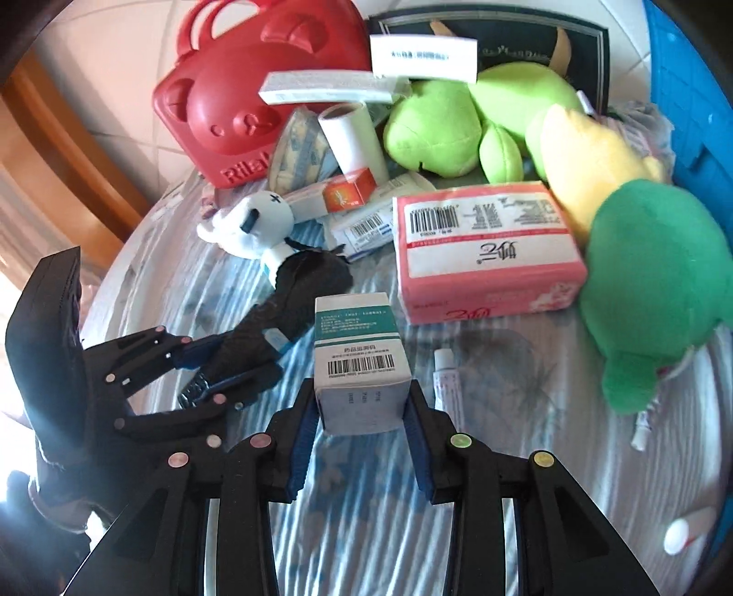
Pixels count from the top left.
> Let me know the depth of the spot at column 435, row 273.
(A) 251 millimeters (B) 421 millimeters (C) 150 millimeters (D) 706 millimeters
(C)
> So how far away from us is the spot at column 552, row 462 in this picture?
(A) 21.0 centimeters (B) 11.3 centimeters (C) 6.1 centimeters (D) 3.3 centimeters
(C)
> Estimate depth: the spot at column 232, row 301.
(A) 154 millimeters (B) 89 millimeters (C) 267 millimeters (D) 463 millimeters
(C)
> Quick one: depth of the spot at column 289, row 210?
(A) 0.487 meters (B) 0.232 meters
(B)
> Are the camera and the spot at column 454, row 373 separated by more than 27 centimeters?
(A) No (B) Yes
(A)
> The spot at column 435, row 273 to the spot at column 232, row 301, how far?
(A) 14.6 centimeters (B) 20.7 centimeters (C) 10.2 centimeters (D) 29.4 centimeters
(B)
